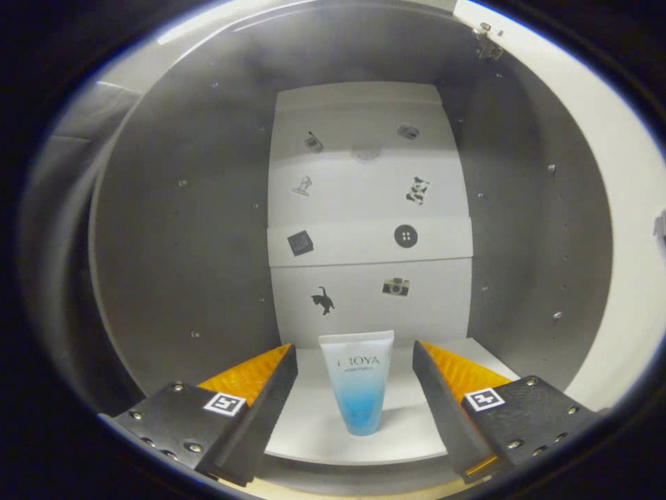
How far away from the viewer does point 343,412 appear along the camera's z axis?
0.141 m

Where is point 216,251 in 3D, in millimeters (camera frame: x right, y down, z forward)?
(-144, 1, 255)

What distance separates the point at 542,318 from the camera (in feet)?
0.525

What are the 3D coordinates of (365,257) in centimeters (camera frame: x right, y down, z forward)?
(5.6, 1.5, 38.4)

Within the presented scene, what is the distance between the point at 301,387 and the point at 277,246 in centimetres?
26.8

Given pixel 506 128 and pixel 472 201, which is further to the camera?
pixel 472 201

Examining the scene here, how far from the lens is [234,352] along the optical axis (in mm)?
250

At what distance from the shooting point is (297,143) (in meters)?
0.404

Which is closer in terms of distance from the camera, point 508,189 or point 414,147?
point 508,189

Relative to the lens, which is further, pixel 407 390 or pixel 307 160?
pixel 307 160

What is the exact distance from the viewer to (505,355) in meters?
0.222

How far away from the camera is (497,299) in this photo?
0.886 feet

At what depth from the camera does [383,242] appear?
38.2cm

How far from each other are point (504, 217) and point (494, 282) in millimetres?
116

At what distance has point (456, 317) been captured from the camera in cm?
36.2

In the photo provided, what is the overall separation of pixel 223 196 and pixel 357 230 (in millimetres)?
225

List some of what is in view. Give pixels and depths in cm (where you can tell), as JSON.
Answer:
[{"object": "tube", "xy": [358, 389], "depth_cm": 13.3}, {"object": "cabinet", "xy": [184, 230], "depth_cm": 20.0}, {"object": "white back panel", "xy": [368, 207], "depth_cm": 38.6}, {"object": "hinge", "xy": [486, 42]}, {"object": "open door", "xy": [628, 230]}]

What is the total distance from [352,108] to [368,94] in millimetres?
64
